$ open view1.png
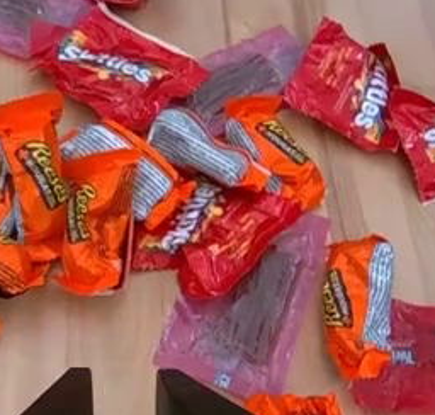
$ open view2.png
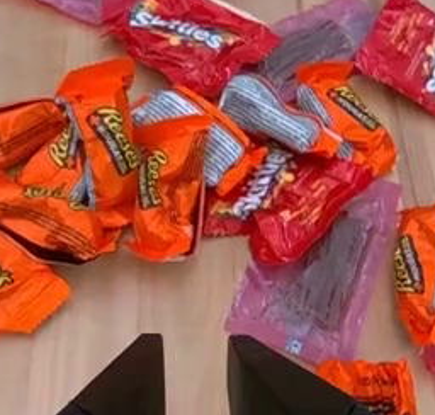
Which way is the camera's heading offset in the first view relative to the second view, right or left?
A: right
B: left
A

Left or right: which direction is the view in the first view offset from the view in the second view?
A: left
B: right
B

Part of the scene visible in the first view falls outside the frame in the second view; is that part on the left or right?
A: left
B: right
B

